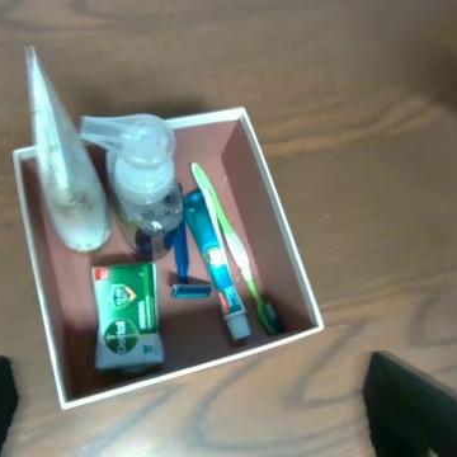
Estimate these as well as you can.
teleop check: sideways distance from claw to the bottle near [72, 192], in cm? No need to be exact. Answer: 6 cm to the left
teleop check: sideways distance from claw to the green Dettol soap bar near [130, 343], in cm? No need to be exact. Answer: 4 cm to the left
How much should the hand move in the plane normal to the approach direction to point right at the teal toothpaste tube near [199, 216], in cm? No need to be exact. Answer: 2 cm to the right, 9 cm down
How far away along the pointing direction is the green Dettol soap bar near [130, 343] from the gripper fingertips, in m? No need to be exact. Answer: 0.19 m
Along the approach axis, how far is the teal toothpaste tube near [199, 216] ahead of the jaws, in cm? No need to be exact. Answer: 29 cm
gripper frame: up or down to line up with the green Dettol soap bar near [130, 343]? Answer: down
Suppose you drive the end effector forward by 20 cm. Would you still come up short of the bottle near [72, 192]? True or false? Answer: false
